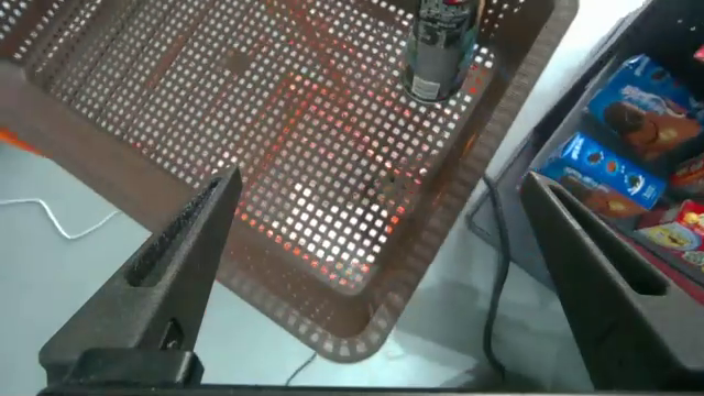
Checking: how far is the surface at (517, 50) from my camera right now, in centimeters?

I'd estimate 33.4 centimeters.

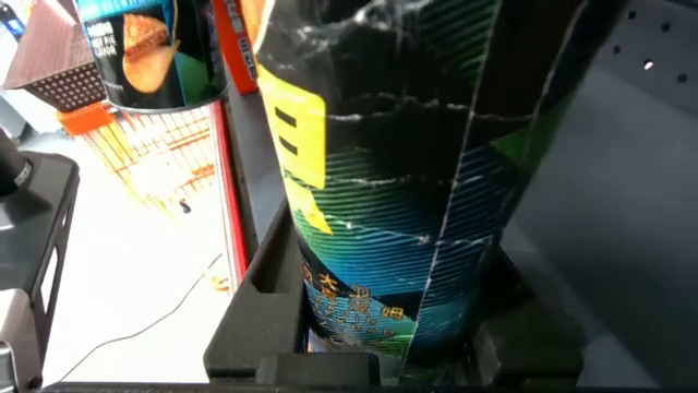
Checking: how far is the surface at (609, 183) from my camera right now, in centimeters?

I'd estimate 21.6 centimeters.

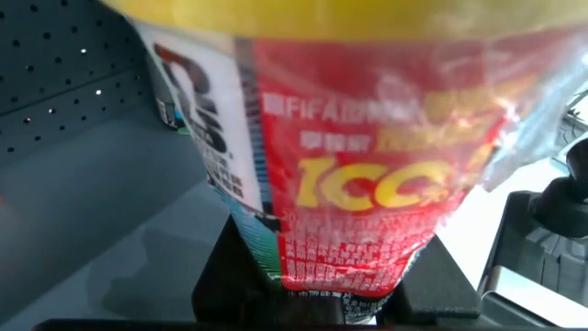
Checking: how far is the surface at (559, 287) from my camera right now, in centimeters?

I'd estimate 40.7 centimeters.

